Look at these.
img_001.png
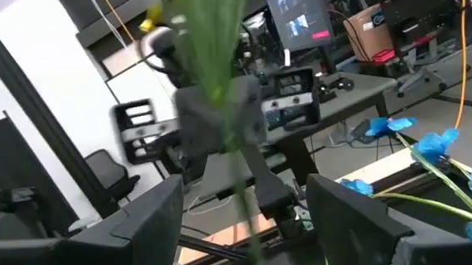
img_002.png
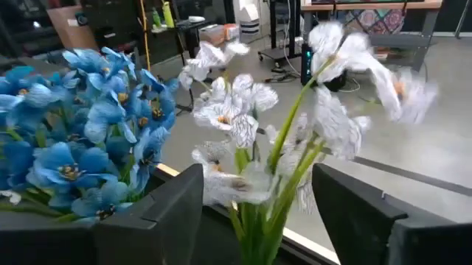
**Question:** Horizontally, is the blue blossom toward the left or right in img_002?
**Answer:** left

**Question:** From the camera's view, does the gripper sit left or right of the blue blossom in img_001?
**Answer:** left

